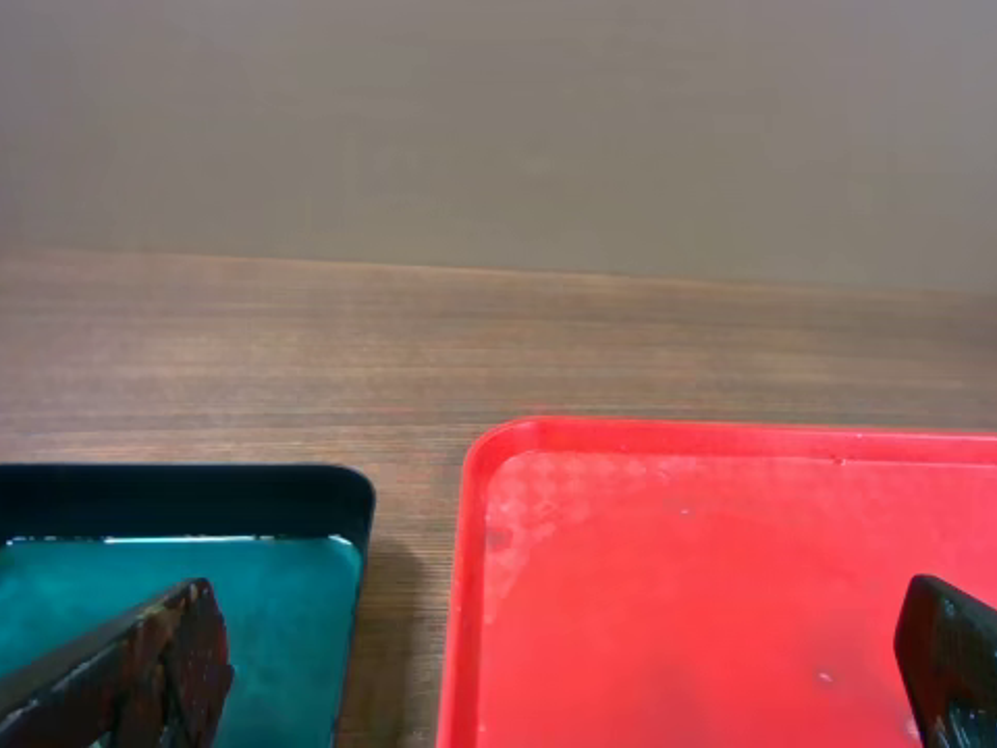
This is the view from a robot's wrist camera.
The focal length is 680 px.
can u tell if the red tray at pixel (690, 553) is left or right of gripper Should be right.
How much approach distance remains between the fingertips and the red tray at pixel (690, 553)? About 19.0 cm, forward only.
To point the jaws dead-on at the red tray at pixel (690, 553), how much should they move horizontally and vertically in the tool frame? Go 6.3 cm to the right and 15.4 cm down.
